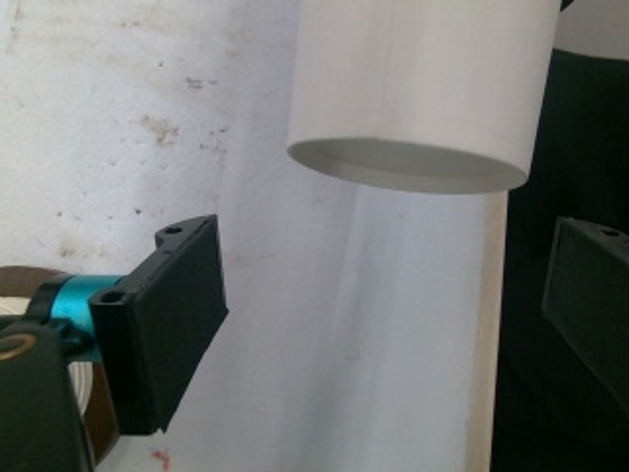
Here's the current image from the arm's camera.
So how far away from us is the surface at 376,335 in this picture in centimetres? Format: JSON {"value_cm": 20.9}
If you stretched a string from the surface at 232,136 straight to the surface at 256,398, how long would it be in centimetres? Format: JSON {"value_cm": 13.2}
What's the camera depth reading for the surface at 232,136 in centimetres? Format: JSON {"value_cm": 22.6}
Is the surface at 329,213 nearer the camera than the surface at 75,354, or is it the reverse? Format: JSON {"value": "surface at 75,354"}
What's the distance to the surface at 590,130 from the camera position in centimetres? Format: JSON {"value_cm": 31.6}
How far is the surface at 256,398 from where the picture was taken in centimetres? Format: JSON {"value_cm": 20.4}
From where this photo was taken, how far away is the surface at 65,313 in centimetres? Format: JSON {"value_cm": 8.0}
